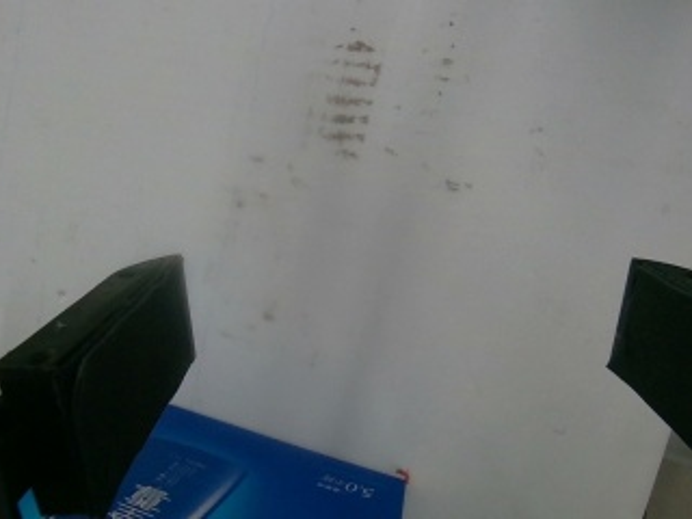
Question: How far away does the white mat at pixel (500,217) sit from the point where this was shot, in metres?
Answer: I'd estimate 0.282 metres.

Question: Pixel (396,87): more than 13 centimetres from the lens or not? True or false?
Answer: true

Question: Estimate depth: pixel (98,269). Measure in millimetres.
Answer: Around 331 millimetres.

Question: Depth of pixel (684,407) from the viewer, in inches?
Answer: 2.9 inches or so.

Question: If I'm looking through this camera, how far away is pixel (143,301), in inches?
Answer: About 3.0 inches from the camera.

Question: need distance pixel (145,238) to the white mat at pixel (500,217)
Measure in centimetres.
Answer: It comes to 23.4 centimetres.

